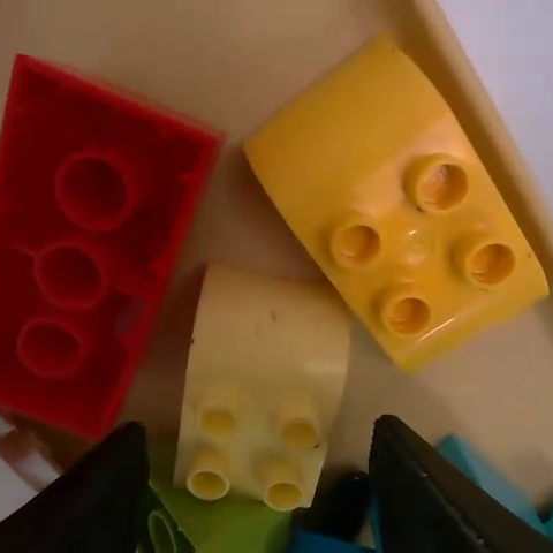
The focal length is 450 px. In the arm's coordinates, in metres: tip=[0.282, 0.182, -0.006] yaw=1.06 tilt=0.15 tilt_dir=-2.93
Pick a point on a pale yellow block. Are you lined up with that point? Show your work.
Pale yellow block: at (266, 328)
Going straight down, the gripper lands at: (261, 439)
Gap right in the image ≈ 0.000 m
Gap up in the image ≈ 0.024 m
Image right, in the arm's axes = (cos(yaw), sin(yaw)) = (cos(1.06), sin(1.06)) = (0.489, 0.872)
Image up, in the arm's axes = (-sin(yaw), cos(yaw)) = (-0.872, 0.489)
Move = gap right × image right + gap up × image up = 0.000 × (0.489, 0.872) + 0.024 × (-0.872, 0.489) = (-0.021, 0.012) m
Goal = tip + move = (0.282, 0.182) + (-0.021, 0.012) = (0.261, 0.194) m
Length of the move = √((-0.021)² + 0.012²) = 0.024 m
Lined up (within 0.02 m)? 0.024 ≥ 0.02, so no
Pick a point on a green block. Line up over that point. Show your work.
Green block: at (227, 524)
Going straight down, the gripper lands at: (261, 439)
Gap right in the image ≈ -0.007 m
Gap up in the image ≈ -0.021 m
Image right, in the arm's axes = (cos(yaw), sin(yaw)) = (cos(1.06), sin(1.06)) = (0.489, 0.872)
Image up, in the arm's axes = (-sin(yaw), cos(yaw)) = (-0.872, 0.489)
Move = gap right × image right + gap up × image up = -0.007 × (0.489, 0.872) + (-0.021) × (-0.872, 0.489) = (0.015, -0.016) m
Goal = tip + move = (0.282, 0.182) + (0.015, -0.016) = (0.297, 0.166) m
Length of the move = √(0.015² + (-0.016)²) = 0.022 m
Lined up to begin with (within 0.02 m)? 0.022 ≥ 0.02, so no
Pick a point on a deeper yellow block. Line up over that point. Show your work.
Deeper yellow block: at (399, 196)
Going straight down, the gripper lands at: (261, 439)
Gap right in the image ≈ 0.024 m
Gap up in the image ≈ 0.052 m
Image right, in the arm's axes = (cos(yaw), sin(yaw)) = (cos(1.06), sin(1.06)) = (0.489, 0.872)
Image up, in the arm's axes = (-sin(yaw), cos(yaw)) = (-0.872, 0.489)
Move = gap right × image right + gap up × image up = 0.024 × (0.489, 0.872) + 0.052 × (-0.872, 0.489) = (-0.034, 0.046) m
Goal = tip + move = (0.282, 0.182) + (-0.034, 0.046) = (0.248, 0.228) m
Length of the move = √((-0.034)² + 0.046²) = 0.057 m
Lined up to begin with (within 0.02 m)? 0.057 ≥ 0.02, so no
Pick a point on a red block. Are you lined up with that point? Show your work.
Red block: at (151, 161)
Going straight down, the gripper lands at: (261, 439)
Gap right in the image ≈ -0.018 m
Gap up in the image ≈ 0.057 m
Image right, in the arm's axes = (cos(yaw), sin(yaw)) = (cos(1.06), sin(1.06)) = (0.489, 0.872)
Image up, in the arm's axes = (-sin(yaw), cos(yaw)) = (-0.872, 0.489)
Move = gap right × image right + gap up × image up = -0.018 × (0.489, 0.872) + 0.057 × (-0.872, 0.489) = (-0.059, 0.012) m
Goal = tip + move = (0.282, 0.182) + (-0.059, 0.012) = (0.223, 0.194) m
Length of the move = √((-0.059)² + 0.012²) = 0.060 m
Lined up (within 0.02 m)? 0.060 ≥ 0.02, so no
